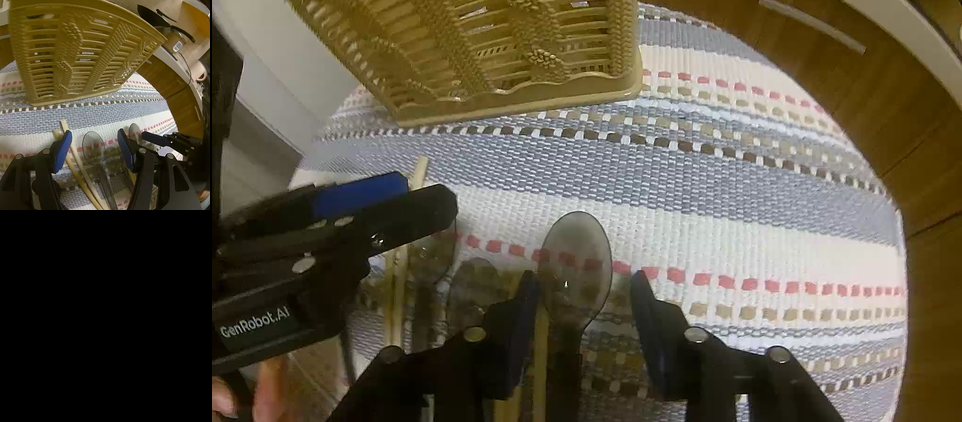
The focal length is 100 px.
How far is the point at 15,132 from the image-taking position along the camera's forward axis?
0.309ft

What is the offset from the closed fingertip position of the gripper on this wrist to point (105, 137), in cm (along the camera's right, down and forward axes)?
(1.4, 1.5, 2.6)

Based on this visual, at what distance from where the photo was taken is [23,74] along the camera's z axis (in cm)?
6.9

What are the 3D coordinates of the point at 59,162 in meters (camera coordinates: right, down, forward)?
(-0.039, 0.051, 0.070)

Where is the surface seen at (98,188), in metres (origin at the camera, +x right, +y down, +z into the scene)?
(-0.006, 0.127, 0.112)

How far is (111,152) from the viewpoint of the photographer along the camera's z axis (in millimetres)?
147

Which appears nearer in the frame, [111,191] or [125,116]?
[111,191]

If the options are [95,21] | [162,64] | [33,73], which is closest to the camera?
[95,21]

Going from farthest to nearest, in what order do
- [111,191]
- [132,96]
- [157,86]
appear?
[157,86] > [132,96] > [111,191]

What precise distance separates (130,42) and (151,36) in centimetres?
3.2

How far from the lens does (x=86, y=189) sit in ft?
0.337

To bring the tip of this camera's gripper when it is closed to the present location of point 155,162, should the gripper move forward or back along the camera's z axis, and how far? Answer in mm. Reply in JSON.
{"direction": "back", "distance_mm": 59}

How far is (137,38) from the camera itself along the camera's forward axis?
0.279 ft

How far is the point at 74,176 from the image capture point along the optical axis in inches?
4.20

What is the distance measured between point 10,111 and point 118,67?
17.6cm

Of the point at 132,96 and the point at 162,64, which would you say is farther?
the point at 162,64

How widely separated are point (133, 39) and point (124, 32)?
0.018 m

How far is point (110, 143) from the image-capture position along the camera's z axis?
0.154 m

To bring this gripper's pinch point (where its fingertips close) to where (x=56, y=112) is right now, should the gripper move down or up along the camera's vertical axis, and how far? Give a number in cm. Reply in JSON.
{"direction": "up", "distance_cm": 2.6}

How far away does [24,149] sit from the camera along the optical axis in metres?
0.092

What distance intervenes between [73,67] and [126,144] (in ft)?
0.310

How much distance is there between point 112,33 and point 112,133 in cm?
14.4

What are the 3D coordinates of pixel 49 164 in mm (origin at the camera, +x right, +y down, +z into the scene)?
(-44, 49, 61)

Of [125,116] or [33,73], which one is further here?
[125,116]

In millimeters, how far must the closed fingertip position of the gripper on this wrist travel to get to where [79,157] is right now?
43

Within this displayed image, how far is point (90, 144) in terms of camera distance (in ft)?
0.458

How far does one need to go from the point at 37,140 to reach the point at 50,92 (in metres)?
0.069
